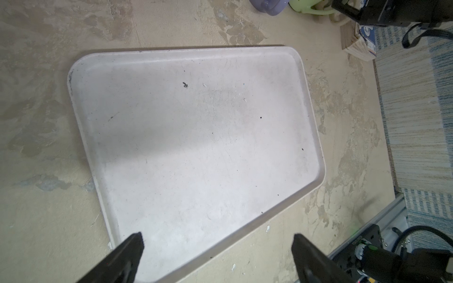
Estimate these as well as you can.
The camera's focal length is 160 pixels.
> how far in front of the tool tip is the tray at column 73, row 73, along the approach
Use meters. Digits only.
0.119
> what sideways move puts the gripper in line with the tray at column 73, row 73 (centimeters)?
15.1 to the left
